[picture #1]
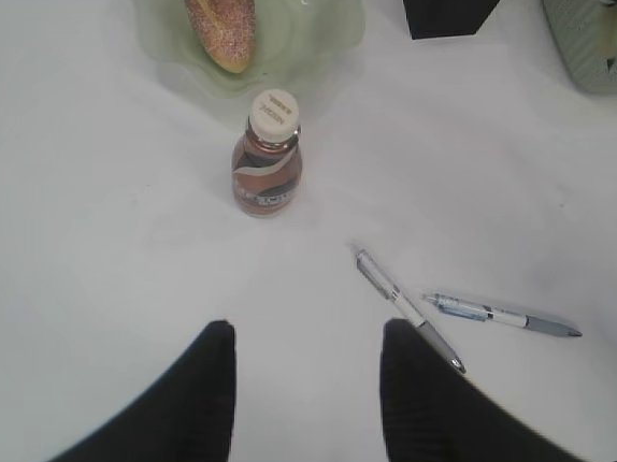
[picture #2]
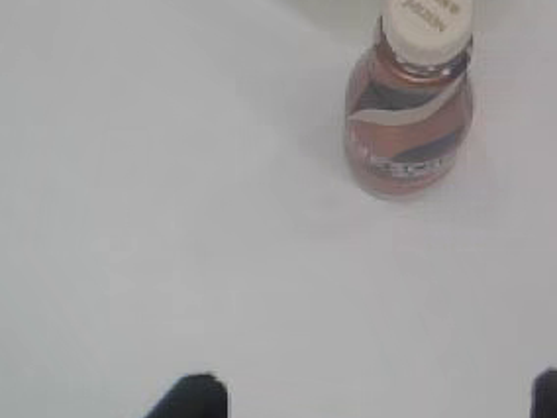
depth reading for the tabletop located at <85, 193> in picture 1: 47 centimeters
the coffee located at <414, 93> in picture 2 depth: 37 centimeters
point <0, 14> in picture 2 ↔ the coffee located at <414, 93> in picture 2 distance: 25 centimeters
